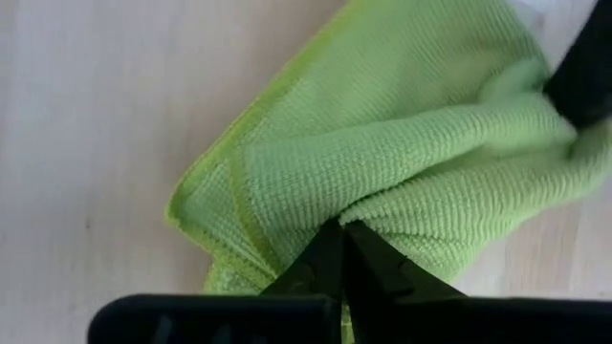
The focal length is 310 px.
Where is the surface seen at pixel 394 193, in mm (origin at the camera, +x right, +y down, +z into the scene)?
(28, 6, 101)

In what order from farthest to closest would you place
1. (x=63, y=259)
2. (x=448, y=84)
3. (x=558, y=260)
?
(x=558, y=260), (x=448, y=84), (x=63, y=259)

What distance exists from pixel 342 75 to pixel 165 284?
8.5cm

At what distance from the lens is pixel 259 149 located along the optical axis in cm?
9.5

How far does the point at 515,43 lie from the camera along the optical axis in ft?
0.365

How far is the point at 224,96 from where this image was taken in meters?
0.090

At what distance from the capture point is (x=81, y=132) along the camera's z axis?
0.261ft

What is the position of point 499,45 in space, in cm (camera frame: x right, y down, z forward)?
(6.9, -4.7, 11.1)

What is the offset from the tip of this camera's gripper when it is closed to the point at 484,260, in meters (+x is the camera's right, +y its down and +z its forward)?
(0.064, 0.017, 0.019)

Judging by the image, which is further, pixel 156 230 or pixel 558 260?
pixel 558 260

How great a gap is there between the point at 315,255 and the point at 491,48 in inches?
3.92

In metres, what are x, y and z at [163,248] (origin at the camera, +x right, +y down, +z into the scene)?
(-0.043, 0.022, 0.091)

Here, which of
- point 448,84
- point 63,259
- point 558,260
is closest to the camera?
point 63,259

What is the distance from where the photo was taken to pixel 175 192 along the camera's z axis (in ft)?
0.297

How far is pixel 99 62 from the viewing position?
7.9 cm

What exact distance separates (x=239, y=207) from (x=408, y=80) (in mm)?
71

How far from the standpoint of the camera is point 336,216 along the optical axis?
101 mm

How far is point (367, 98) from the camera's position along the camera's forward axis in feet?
0.339

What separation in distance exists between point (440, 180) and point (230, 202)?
0.069m

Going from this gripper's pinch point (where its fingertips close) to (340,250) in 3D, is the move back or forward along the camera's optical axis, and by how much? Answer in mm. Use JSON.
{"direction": "back", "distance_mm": 32}

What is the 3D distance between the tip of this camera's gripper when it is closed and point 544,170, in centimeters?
7.8

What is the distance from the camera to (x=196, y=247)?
0.307 feet

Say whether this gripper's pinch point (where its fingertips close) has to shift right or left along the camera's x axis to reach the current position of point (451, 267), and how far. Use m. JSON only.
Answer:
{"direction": "right", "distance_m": 0.040}

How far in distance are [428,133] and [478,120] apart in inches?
0.75

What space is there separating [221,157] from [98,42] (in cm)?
4.2

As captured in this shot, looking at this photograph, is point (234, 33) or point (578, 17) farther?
point (578, 17)
